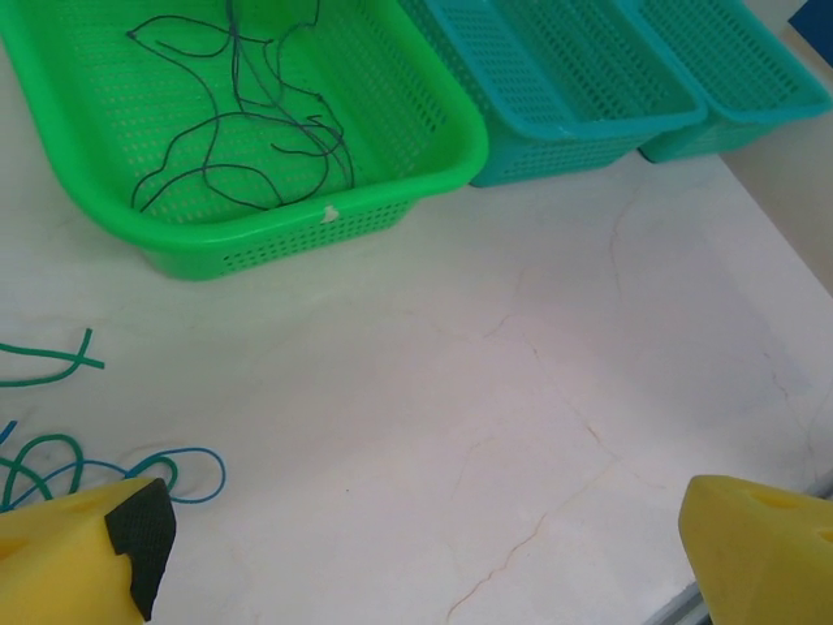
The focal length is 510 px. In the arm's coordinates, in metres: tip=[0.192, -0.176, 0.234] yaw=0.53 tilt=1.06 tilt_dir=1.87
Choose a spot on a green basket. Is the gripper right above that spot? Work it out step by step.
Green basket: at (111, 100)
Where the gripper would land: (276, 589)
Offset right in the picture ~ -0.165 m
Offset up in the picture ~ 0.314 m
Picture right, in the arm's axes = (cos(yaw), sin(yaw)) = (cos(0.53), sin(0.53)) = (0.863, 0.506)
Picture up, in the arm's axes = (-sin(yaw), cos(yaw)) = (-0.506, 0.863)
Move = offset right * picture right + offset up * picture up = -0.165 * (0.863, 0.506) + 0.314 * (-0.506, 0.863) = (-0.301, 0.187) m
New position = tip + move = (0.192, -0.176) + (-0.301, 0.187) = (-0.109, 0.011) m
Length of the move = sqrt((-0.301)**2 + 0.187**2) = 0.354 m
Lined up (within 0.02 m)? 0.354 >= 0.02, so no
